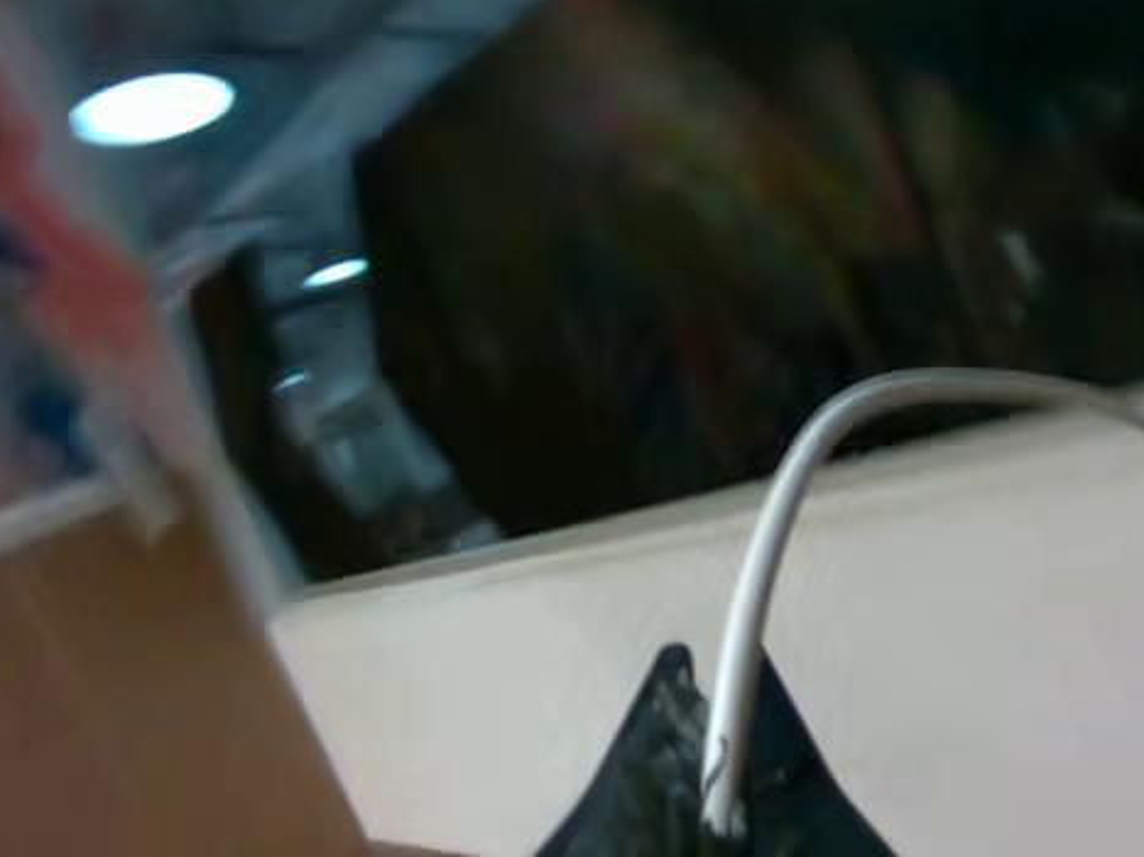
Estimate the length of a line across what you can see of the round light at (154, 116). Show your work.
Real span ≈ 8.0 cm
Edges: (147, 77), (159, 140)
Span in the image = √((159 − 147)² + (140 − 77)²) = 64 px
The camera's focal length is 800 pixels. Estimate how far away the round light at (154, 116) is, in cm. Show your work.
Distance = focal length × real span / span in the image = 800 × 8.0 / 64 = 100.0 cm
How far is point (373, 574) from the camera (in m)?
0.976
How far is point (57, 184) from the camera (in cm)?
101.4
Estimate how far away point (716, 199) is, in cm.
75.6
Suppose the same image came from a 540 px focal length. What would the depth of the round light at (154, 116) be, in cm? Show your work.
Distance = focal length × real span / span in the image = 540 × 8.0 / 64 = 67.5 cm
